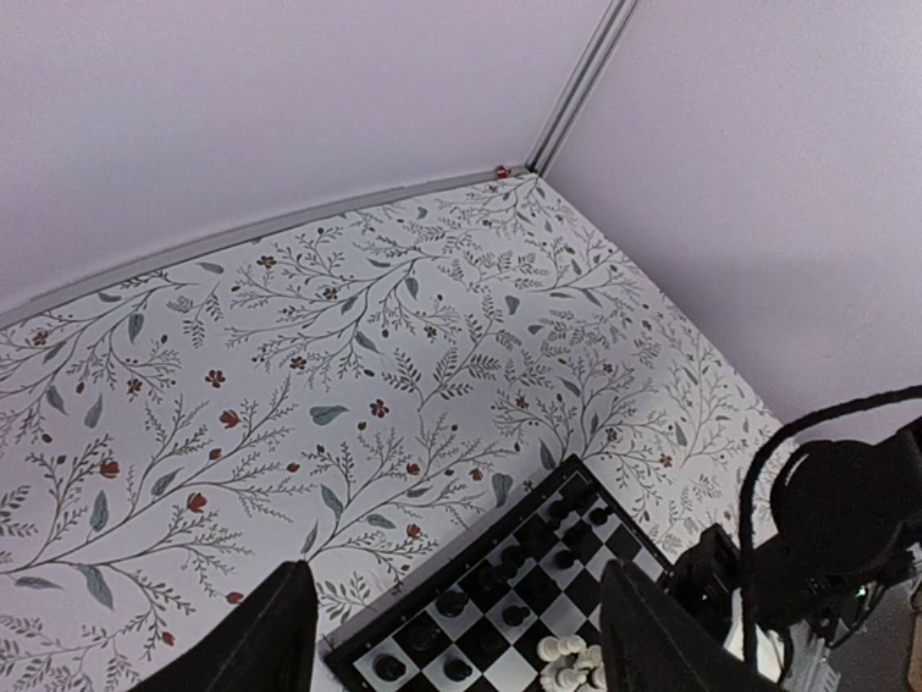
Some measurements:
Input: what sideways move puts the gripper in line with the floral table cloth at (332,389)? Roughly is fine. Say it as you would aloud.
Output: Left: eleven centimetres.
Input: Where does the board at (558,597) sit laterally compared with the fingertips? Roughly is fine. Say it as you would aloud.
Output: Right: eight centimetres.
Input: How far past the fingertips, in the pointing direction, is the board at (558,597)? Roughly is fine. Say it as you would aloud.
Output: Sixteen centimetres.
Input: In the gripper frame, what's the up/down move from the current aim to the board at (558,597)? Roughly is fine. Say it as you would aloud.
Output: Down: twenty-four centimetres.
